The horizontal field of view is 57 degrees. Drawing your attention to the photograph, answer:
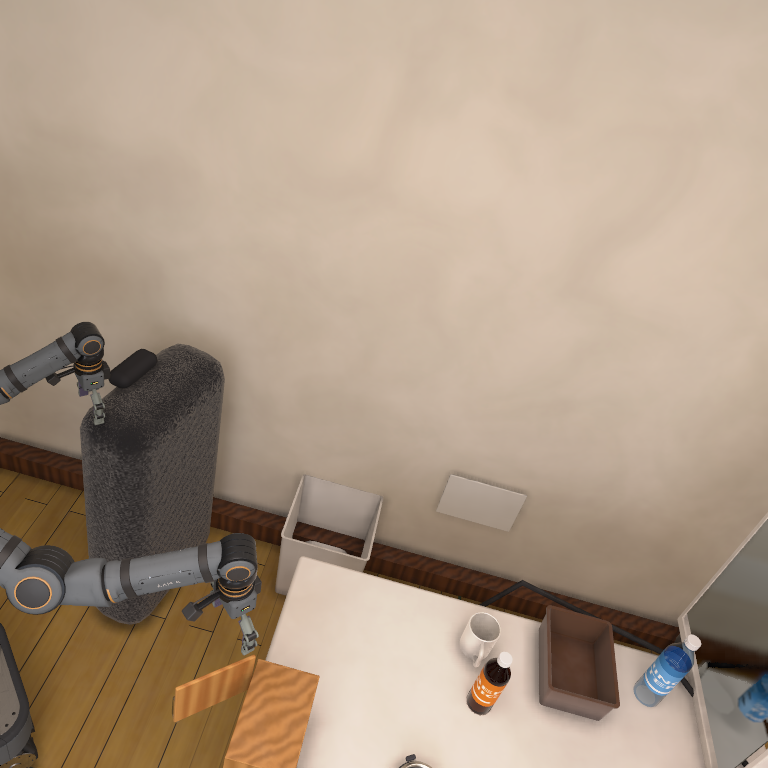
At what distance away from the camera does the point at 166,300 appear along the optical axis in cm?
224.5

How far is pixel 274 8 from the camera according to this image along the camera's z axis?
66.27 inches

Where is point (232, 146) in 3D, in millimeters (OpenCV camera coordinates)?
(-406, -637, 1905)

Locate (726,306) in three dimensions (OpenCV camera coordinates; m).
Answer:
(0.938, -0.212, 1.944)

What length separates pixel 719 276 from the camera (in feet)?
6.221

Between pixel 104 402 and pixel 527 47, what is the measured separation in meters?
1.378

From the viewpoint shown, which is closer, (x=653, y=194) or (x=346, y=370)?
(x=653, y=194)

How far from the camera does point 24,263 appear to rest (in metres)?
2.251

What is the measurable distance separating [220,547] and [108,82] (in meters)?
1.322

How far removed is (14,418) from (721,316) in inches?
97.08

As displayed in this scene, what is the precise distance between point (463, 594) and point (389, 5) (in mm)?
2042

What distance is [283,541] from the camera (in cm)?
239.2

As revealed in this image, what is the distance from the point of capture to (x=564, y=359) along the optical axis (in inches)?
83.92

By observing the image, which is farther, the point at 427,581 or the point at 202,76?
the point at 427,581

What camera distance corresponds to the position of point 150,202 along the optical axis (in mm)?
2047

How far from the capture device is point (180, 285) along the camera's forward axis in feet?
7.224

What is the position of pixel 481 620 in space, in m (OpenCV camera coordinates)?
(0.239, 0.581, 1.743)

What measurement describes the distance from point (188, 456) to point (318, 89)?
3.592 ft

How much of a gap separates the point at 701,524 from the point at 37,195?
7.800 feet

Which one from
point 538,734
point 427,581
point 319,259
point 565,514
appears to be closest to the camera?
point 538,734

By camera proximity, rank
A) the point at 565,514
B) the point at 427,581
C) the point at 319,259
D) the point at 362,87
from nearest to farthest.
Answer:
the point at 362,87 → the point at 319,259 → the point at 565,514 → the point at 427,581

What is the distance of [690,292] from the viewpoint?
1.937 meters

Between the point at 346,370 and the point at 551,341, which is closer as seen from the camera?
the point at 551,341
